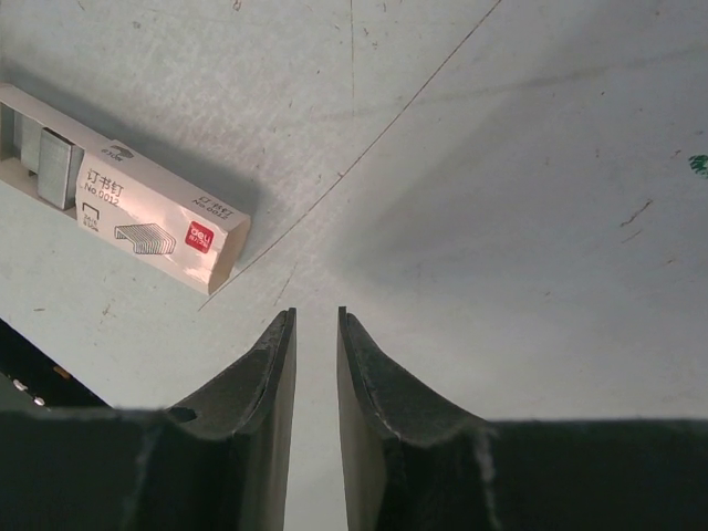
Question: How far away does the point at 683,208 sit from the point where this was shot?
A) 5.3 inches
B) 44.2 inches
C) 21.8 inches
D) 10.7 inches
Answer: A)

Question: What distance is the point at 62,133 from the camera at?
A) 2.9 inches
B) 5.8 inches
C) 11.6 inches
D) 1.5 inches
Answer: B)

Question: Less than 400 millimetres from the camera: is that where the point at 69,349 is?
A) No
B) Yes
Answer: B)

